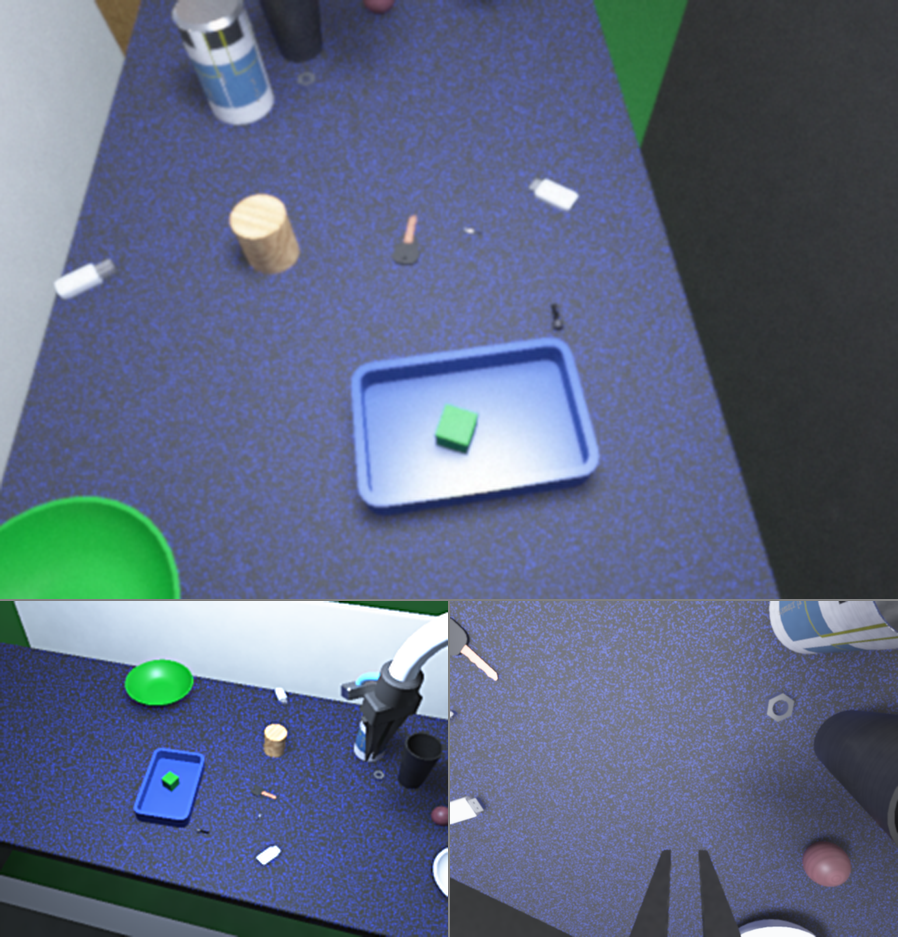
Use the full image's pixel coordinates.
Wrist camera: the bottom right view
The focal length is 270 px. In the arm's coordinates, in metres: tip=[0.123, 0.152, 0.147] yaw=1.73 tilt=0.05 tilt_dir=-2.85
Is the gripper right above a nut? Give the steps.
Nut: at (786, 710)
Spot straight below the gripper: (685, 753)
Offset right in the picture ~ 0.080 m
Offset up in the picture ~ 0.038 m
Picture right, in the arm's axes = (cos(yaw), sin(yaw)) = (cos(1.73), sin(1.73)) = (-0.159, 0.987)
Picture up, in the arm's axes = (-sin(yaw), cos(yaw)) = (-0.987, -0.159)
Move = offset right * picture right + offset up * picture up = 0.080 * (-0.159, 0.987) + 0.038 * (-0.987, -0.159) = (-0.050, 0.073) m
Target = tip + move = (0.123, 0.152) + (-0.050, 0.073) = (0.073, 0.225) m
Length of the move = sqrt((-0.050)**2 + 0.073**2) = 0.088 m
Lined up (within 0.02 m)? 0.088 >= 0.02, so no
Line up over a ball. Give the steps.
Ball: at (826, 863)
Spot straight below the gripper: (685, 753)
Offset right in the picture ~ 0.122 m
Offset up in the picture ~ -0.091 m
Picture right, in the arm's axes = (cos(yaw), sin(yaw)) = (cos(1.73), sin(1.73)) = (-0.159, 0.987)
Picture up, in the arm's axes = (-sin(yaw), cos(yaw)) = (-0.987, -0.159)
Move = offset right * picture right + offset up * picture up = 0.122 * (-0.159, 0.987) + (-0.091) * (-0.987, -0.159) = (0.070, 0.135) m
Target = tip + move = (0.123, 0.152) + (0.070, 0.135) = (0.193, 0.287) m
Length of the move = sqrt(0.070**2 + 0.135**2) = 0.152 m
Already lined up (within 0.02 m)? 0.152 >= 0.02, so no
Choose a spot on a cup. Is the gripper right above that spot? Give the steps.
Cup: at (864, 761)
Spot straight below the gripper: (685, 753)
Offset right in the picture ~ 0.102 m
Offset up in the picture ~ 0.020 m, ignoring height (the point only appears below the landing spot because of the viewpoint)
Picture right, in the arm's axes = (cos(yaw), sin(yaw)) = (cos(1.73), sin(1.73)) = (-0.159, 0.987)
Picture up, in the arm's axes = (-sin(yaw), cos(yaw)) = (-0.987, -0.159)
Move = offset right * picture right + offset up * picture up = 0.102 * (-0.159, 0.987) + 0.020 * (-0.987, -0.159) = (-0.036, 0.097) m
Target = tip + move = (0.123, 0.152) + (-0.036, 0.097) = (0.087, 0.249) m
Length of the move = sqrt((-0.036)**2 + 0.097**2) = 0.103 m
Lined up (within 0.02 m)? 0.103 >= 0.02, so no
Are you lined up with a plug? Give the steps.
Plug: at (465, 808)
Spot straight below the gripper: (685, 753)
Offset right in the picture ~ -0.213 m
Offset up in the picture ~ -0.051 m
Picture right, in the arm's axes = (cos(yaw), sin(yaw)) = (cos(1.73), sin(1.73)) = (-0.159, 0.987)
Picture up, in the arm's axes = (-sin(yaw), cos(yaw)) = (-0.987, -0.159)
Move = offset right * picture right + offset up * picture up = -0.213 * (-0.159, 0.987) + (-0.051) * (-0.987, -0.159) = (0.084, -0.202) m
Target = tip + move = (0.123, 0.152) + (0.084, -0.202) = (0.207, -0.050) m
Length of the move = sqrt(0.084**2 + (-0.202)**2) = 0.219 m
Lined up (within 0.02 m)? 0.219 >= 0.02, so no
